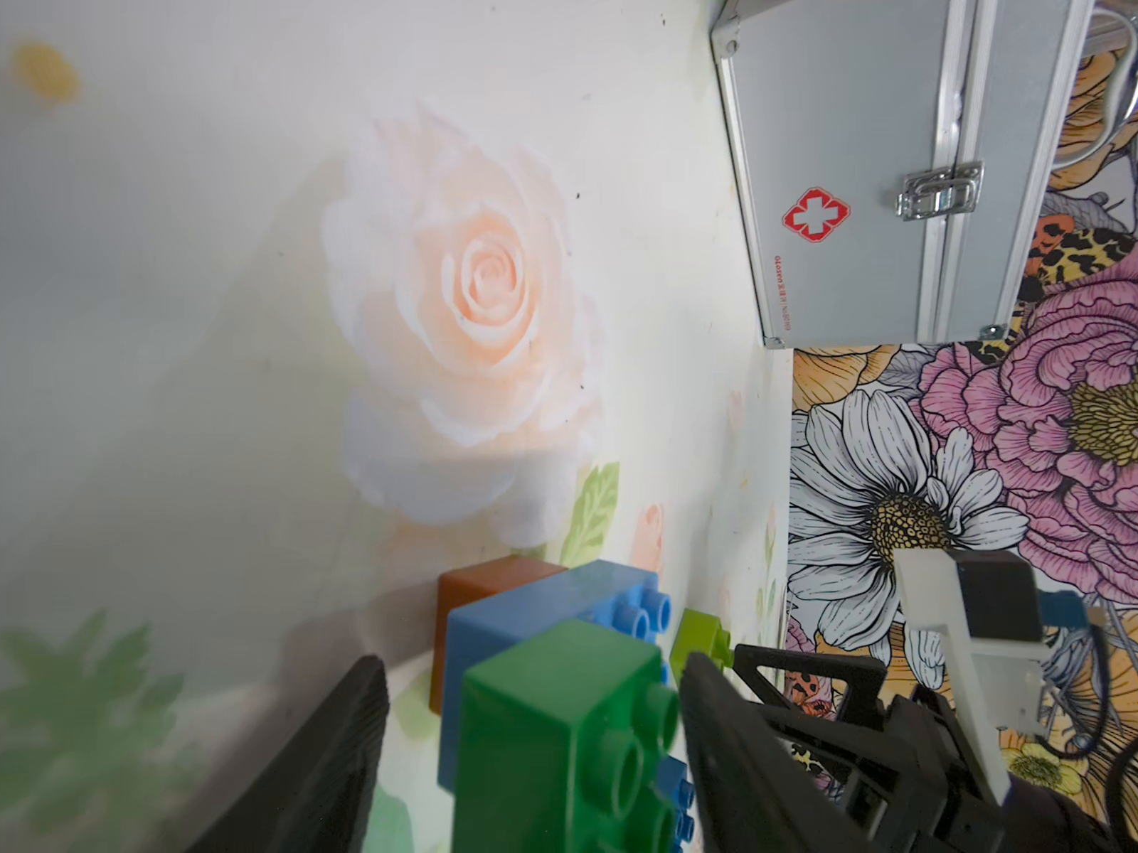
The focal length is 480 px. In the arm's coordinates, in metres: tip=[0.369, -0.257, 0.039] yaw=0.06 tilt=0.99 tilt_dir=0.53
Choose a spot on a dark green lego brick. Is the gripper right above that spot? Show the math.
Dark green lego brick: pixel (569, 706)
Going straight down, the gripper lands at: (425, 631)
Error right in the picture ≈ -0.024 m (as if seen from straight overhead; perspective puts the point's pixel right of the landing spot)
Error up in the picture ≈ 0.017 m (as if seen from straight overhead; perspective puts the point's pixel below the landing spot)
Picture right, in the arm's axes = (cos(yaw), sin(yaw)) = (cos(0.06), sin(0.06)) = (0.998, 0.060)
Picture up, in the arm's axes = (-sin(yaw), cos(yaw)) = (-0.060, 0.998)
Move = error right × picture right + error up × picture up = -0.024 × (0.998, 0.060) + 0.017 × (-0.060, 0.998) = (-0.025, 0.016) m
New position = tip + move = (0.369, -0.257) + (-0.025, 0.016) = (0.344, -0.241) m
Distance to move = √((-0.025)² + 0.016²) = 0.030 m
Lined up (within 0.02 m)? 0.030 ≥ 0.02, so no
